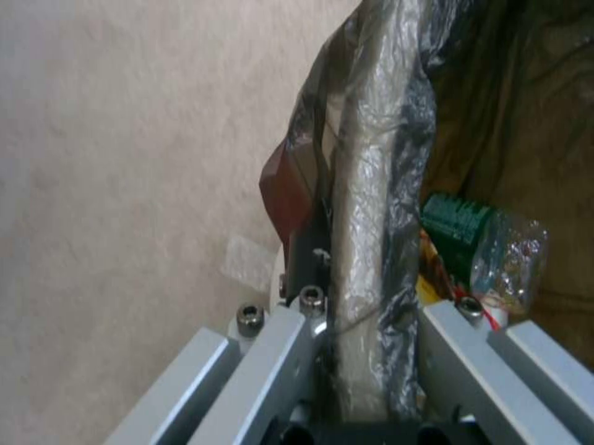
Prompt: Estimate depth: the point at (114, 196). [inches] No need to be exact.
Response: 17 in.

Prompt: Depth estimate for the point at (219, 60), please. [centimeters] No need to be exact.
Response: 53 cm.

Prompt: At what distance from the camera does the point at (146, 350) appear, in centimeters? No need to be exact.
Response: 39 cm.

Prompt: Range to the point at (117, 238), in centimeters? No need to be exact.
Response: 43 cm.

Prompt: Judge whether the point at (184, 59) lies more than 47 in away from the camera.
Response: No.

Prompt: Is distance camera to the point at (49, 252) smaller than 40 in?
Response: Yes.

